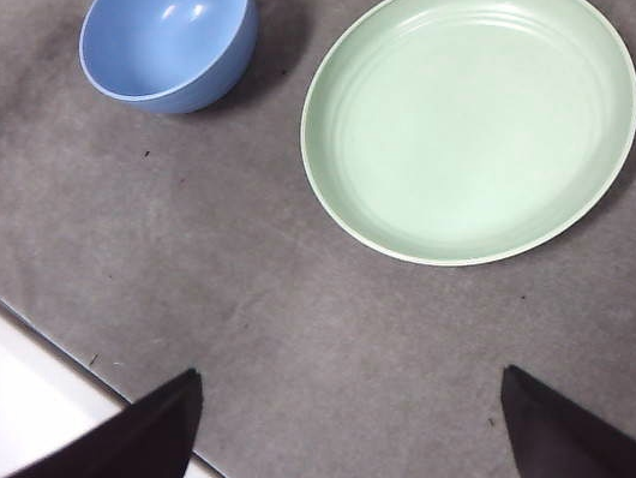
depth from camera for pixel (177, 405)
Tell me briefly.
Pixel (177, 405) is at a depth of 10.7 cm.
What's the distance to pixel (469, 121) from the camera position? Tell me briefly.
The depth at pixel (469, 121) is 35.1 cm.
am i right that pixel (244, 120) is further from camera than pixel (324, 461)
True or false?
True.
Range to pixel (64, 45)? Tell me briefly.
The z-distance from the camera to pixel (64, 45) is 50.8 cm.
What depth does the camera see pixel (323, 173) at? Tell me briefly.
Pixel (323, 173) has a depth from the camera of 35.8 cm.
For this image, determine the depth of pixel (25, 347). Tell me briefly.
The distance between the lens and pixel (25, 347) is 40.4 cm.
What's the as-the-crow-flies distance from pixel (177, 405) to pixel (324, 461)? Tell me briefly.
Pixel (177, 405) and pixel (324, 461) are 22.7 cm apart.
